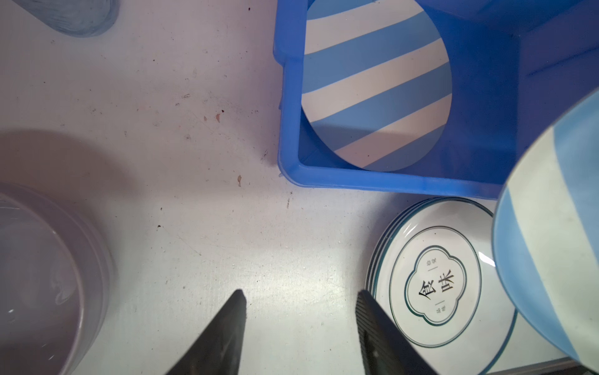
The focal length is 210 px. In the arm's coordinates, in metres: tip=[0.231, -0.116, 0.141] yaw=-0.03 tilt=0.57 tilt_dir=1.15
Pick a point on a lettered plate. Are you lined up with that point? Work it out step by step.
Lettered plate: at (438, 276)
Where the gripper would land: (269, 242)
Offset right in the image ≈ 0.201 m
Offset up in the image ≈ -0.045 m
Image right, in the arm's axes = (cos(yaw), sin(yaw)) = (cos(-0.03), sin(-0.03)) = (1.000, -0.030)
Image up, in the arm's axes = (-sin(yaw), cos(yaw)) = (0.030, 1.000)
Move = offset right × image right + offset up × image up = 0.201 × (1.000, -0.030) + (-0.045) × (0.030, 1.000) = (0.200, -0.051) m
Target = tip + move = (0.231, -0.116) + (0.200, -0.051) = (0.431, -0.167) m
Length of the move = √(0.200² + (-0.051)²) = 0.206 m
Lined up (within 0.02 m)? 0.206 ≥ 0.02, so no
